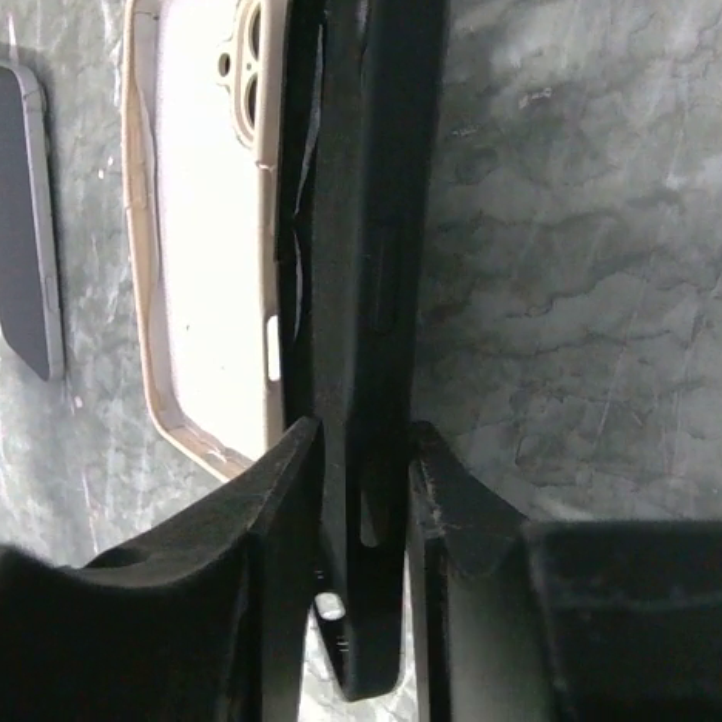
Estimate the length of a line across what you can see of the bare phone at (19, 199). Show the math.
Actual size: about 14.5 cm
Edge pixels: (3, 61), (41, 376)
Size in the image = sqrt((41 - 3)^2 + (376 - 61)^2) = 317 px
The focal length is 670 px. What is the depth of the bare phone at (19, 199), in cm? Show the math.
Distance from the camera = focal length * actual size / size in the image = 670 * 14.5 / 317 = 30.6 cm
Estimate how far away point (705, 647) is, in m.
0.030
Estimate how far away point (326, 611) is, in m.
0.141
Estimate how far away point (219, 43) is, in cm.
18.5
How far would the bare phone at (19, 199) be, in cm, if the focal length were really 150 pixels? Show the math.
Distance from the camera = focal length * actual size / size in the image = 150 * 14.5 / 317 = 6.9 cm
